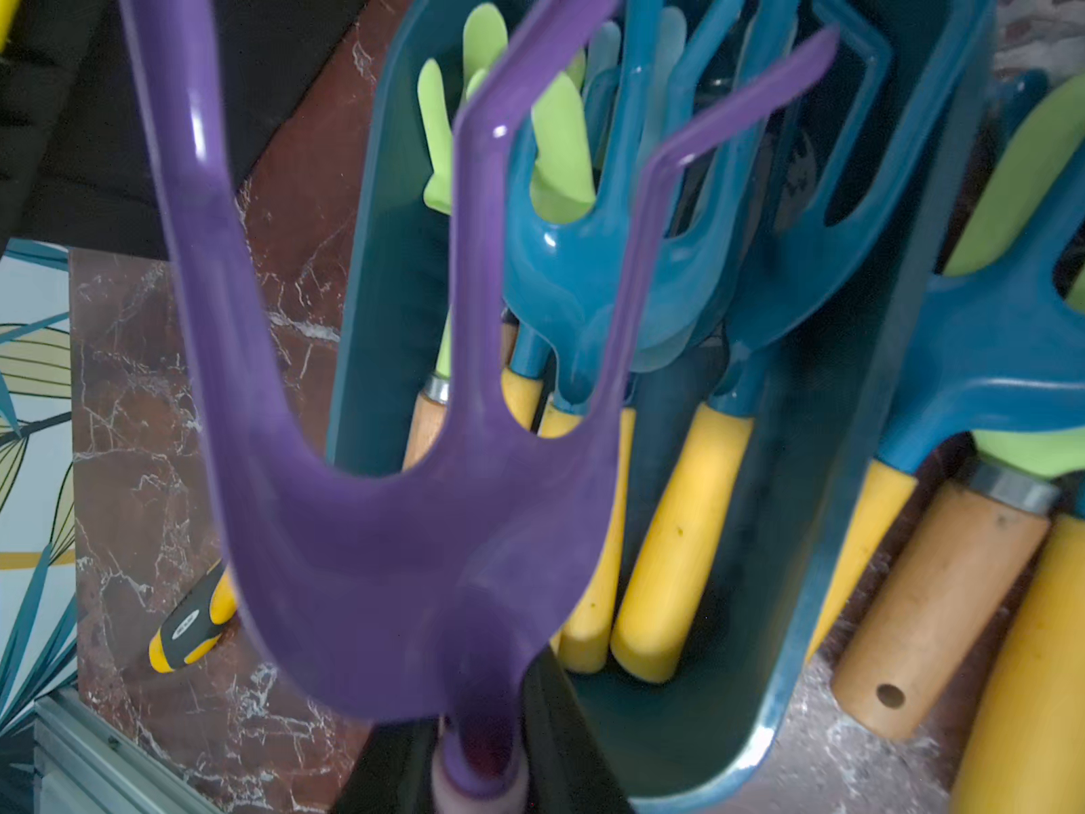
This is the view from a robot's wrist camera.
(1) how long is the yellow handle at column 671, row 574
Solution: ~0.098 m
